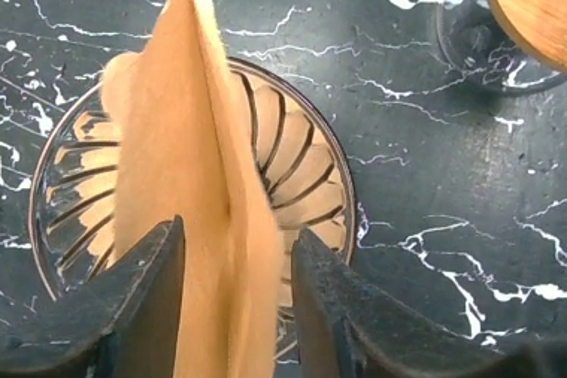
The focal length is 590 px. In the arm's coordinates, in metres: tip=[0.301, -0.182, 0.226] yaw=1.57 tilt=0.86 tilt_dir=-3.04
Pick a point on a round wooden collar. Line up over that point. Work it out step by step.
Round wooden collar: pixel (543, 3)
Going straight down, the gripper lands at: (283, 193)
Gap right in the image ~ 0.097 m
Gap up in the image ~ 0.074 m
Image right, in the arm's axes = (cos(yaw), sin(yaw)) = (cos(1.57), sin(1.57)) = (0.001, 1.000)
Image up, in the arm's axes = (-sin(yaw), cos(yaw)) = (-1.000, 0.001)
Move = gap right * image right + gap up * image up = 0.097 * (0.001, 1.000) + 0.074 * (-1.000, 0.001) = (-0.074, 0.097) m
New position = tip + move = (0.301, -0.182) + (-0.074, 0.097) = (0.227, -0.085) m
Length of the move = sqrt((-0.074)**2 + 0.097**2) = 0.122 m
Lined up to begin with (within 0.02 m)? 0.122 >= 0.02, so no
